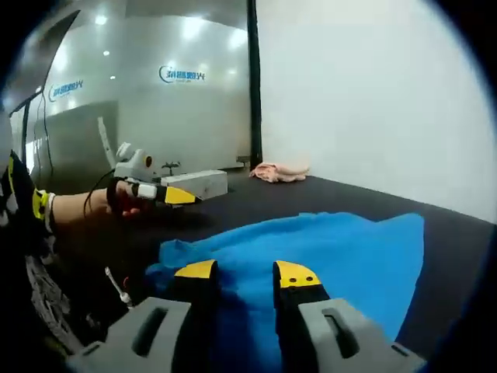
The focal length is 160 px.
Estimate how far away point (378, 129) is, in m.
0.409
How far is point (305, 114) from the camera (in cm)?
66.2
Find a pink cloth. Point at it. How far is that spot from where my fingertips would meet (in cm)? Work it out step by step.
Where the fingertips would meet: at (261, 253), depth ≈ 12.8 cm
Pink cloth: at (272, 172), depth ≈ 58.9 cm
Forward = object depth - fingertip depth = 58.9 - 12.8 = 46.1 cm
Right of the fingertips ≈ 7.8 cm
Down from the fingertips ≈ -10.4 cm
Distance = √(forward² + right² + down²) = √(46.1² + 7.8² + (-10.4)²) = 47.9 cm
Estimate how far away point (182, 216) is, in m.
0.330
